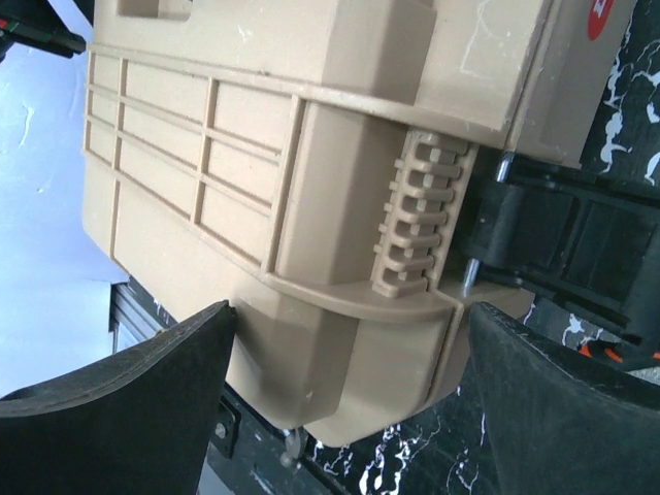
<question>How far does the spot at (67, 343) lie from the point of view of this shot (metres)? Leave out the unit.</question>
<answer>0.816</answer>
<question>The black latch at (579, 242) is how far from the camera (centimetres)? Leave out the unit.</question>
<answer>12.8</answer>
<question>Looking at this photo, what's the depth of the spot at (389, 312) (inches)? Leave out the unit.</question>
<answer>5.0</answer>
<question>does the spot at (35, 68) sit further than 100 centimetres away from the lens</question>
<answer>No</answer>
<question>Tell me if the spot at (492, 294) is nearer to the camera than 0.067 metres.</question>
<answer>No</answer>
